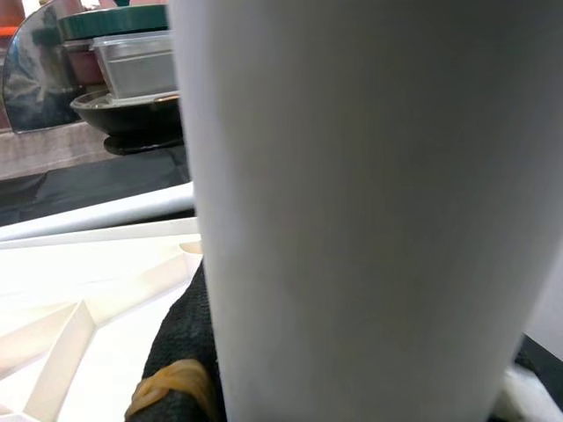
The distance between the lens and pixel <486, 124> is 4.0 cm.
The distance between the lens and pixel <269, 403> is 6.1 cm.
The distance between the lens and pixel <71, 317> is 26.8 cm.
